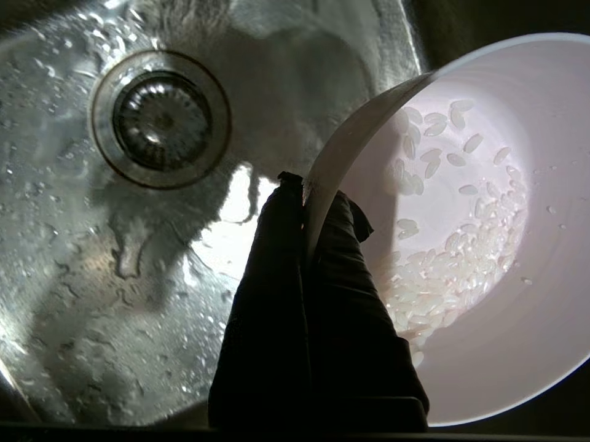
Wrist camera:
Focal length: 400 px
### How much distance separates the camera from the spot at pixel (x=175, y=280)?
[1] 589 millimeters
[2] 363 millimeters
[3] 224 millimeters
[2] 363 millimeters

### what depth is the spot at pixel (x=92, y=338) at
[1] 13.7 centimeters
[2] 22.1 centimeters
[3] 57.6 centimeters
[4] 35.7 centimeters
[4] 35.7 centimeters

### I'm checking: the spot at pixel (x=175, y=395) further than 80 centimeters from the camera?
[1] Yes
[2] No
[2] No

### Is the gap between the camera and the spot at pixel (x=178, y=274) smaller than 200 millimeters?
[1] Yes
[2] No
[2] No

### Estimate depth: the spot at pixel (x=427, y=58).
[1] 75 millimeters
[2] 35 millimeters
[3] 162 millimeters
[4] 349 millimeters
[4] 349 millimeters

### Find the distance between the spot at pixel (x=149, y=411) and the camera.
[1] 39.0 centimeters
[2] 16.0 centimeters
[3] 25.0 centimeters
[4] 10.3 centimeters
[1] 39.0 centimeters

